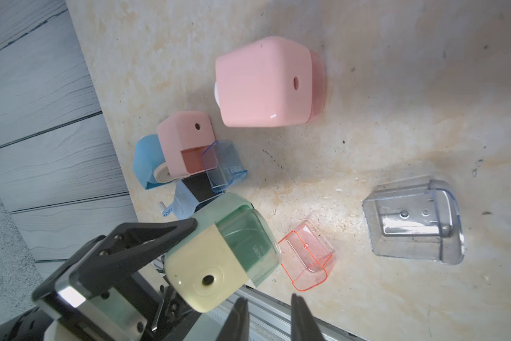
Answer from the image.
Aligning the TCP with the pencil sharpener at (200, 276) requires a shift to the left.
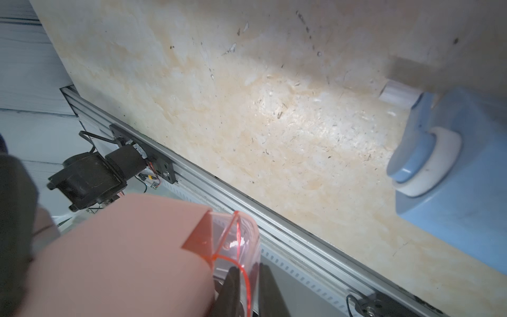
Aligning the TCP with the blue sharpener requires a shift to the right.
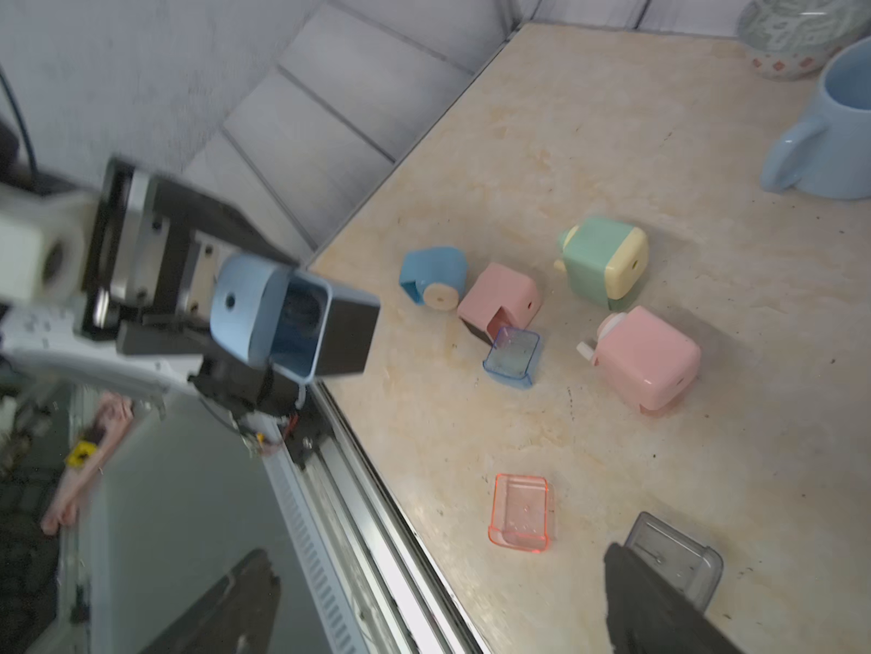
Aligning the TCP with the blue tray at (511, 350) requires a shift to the right.
